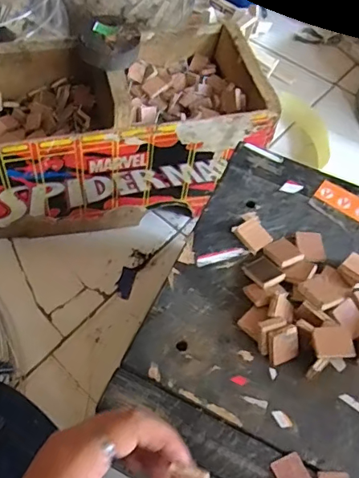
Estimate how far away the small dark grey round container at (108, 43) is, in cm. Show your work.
Endpoints: (77, 39), (140, 39)
Actual size ≈ 6.4 cm
Size in the image = 140 - 77 = 63 px
Focal length ≈ 490 px
Depth = focal length × actual size / size in the image = 490 × 6.4 / 63 = 49.8 cm
